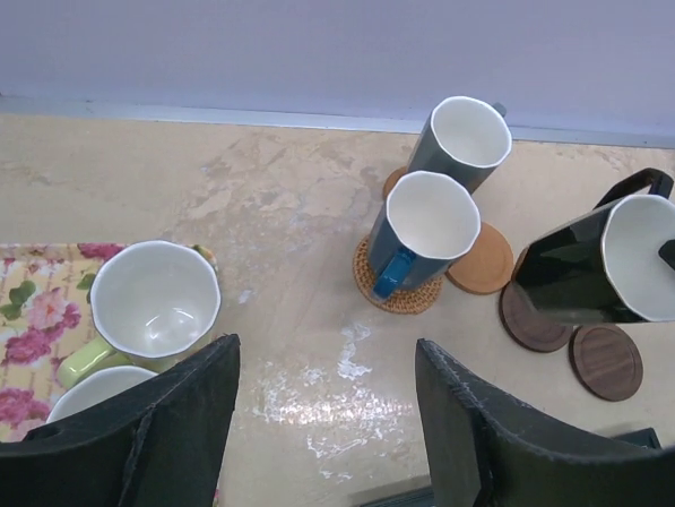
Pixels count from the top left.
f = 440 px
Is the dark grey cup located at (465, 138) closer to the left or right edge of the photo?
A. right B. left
A. right
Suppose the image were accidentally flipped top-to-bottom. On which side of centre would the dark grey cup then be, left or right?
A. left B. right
B. right
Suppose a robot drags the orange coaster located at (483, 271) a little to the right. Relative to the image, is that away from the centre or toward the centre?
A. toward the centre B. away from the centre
B. away from the centre
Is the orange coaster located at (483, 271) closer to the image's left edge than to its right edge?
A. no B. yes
A. no
